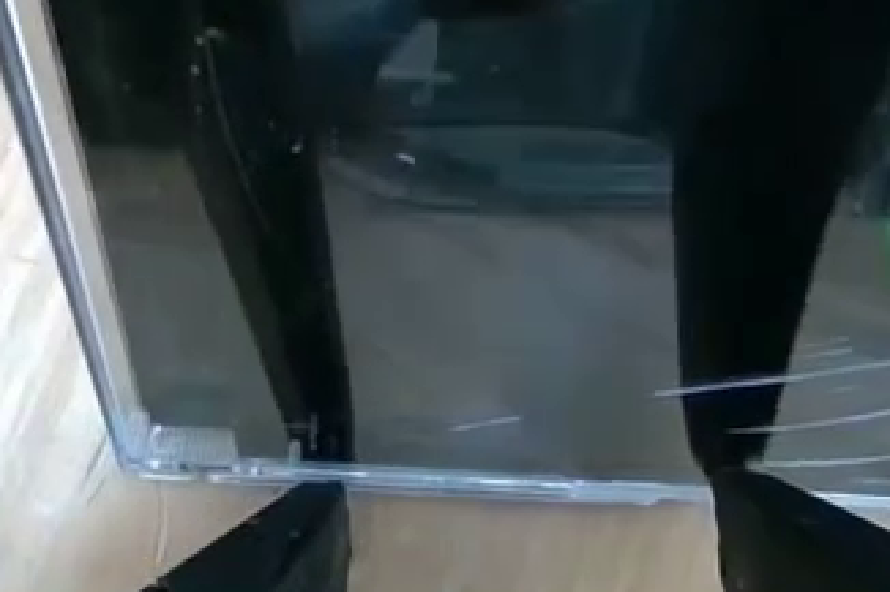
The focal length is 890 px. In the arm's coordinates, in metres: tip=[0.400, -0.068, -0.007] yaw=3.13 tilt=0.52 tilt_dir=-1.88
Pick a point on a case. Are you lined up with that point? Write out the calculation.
Case: at (561, 143)
Where the gripper would land: (526, 495)
Offset right in the image ~ -0.009 m, after correcting for the viewing angle (in raw pixels, the point is right of the landing spot)
Offset up in the image ~ 0.027 m
Image right, in the arm's axes = (cos(yaw), sin(yaw)) = (cos(3.13), sin(3.13)) = (-1.000, 0.012)
Image up, in the arm's axes = (-sin(yaw), cos(yaw)) = (-0.012, -1.000)
Move = offset right * image right + offset up * image up = -0.009 * (-1.000, 0.012) + 0.027 * (-0.012, -1.000) = (0.009, -0.027) m
Goal = tip + move = (0.400, -0.068) + (0.009, -0.027) = (0.409, -0.095) m
Length of the move = sqrt(0.009**2 + (-0.027)**2) = 0.028 m
Lined up (within 0.02 m)? 0.028 >= 0.02, so no
